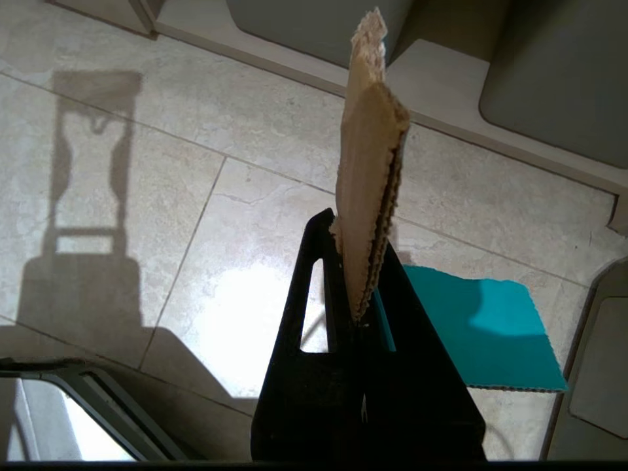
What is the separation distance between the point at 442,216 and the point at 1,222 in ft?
2.101

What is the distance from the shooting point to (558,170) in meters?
0.609

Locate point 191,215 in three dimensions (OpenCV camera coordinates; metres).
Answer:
(-0.177, -0.030, 0.609)

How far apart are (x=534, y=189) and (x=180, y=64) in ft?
1.839

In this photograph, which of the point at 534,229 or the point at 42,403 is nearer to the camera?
the point at 42,403

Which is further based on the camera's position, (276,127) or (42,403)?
(276,127)

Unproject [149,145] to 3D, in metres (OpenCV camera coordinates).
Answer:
(-0.244, -0.134, 0.622)

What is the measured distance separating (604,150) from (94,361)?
747 millimetres

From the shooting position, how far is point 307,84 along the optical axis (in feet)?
2.088

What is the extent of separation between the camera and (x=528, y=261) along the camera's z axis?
1.995 feet

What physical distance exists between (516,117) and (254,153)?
35.8 cm

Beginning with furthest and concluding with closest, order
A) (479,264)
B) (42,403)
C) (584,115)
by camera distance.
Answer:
(479,264)
(584,115)
(42,403)

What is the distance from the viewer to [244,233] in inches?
23.89

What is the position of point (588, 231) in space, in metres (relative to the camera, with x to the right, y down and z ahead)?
(0.398, -0.006, 0.616)

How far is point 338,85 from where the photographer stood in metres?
0.600

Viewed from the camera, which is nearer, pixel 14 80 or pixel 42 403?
pixel 42 403

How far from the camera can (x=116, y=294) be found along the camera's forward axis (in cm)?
59.3

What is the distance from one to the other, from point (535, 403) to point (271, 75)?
0.604 m

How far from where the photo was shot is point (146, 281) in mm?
596

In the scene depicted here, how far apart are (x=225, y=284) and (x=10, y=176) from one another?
1.177 ft

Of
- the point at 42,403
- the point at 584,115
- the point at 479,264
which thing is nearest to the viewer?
the point at 42,403

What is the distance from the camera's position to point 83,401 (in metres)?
0.342

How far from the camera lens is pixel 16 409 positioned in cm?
33.6
